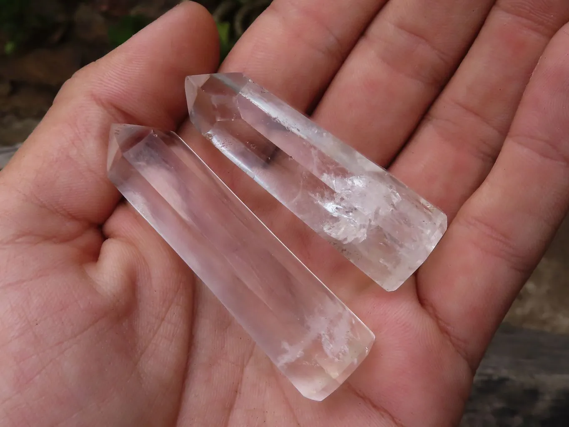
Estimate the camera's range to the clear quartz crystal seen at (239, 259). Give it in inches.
roughly 5.9 in
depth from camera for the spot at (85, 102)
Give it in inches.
roughly 6.2 in
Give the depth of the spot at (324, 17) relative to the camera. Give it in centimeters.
roughly 17.1 cm
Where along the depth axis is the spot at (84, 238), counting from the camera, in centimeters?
roughly 15.2 cm
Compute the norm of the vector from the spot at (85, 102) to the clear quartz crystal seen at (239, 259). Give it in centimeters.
roughly 4.5 cm
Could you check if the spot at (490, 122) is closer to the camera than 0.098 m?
nope
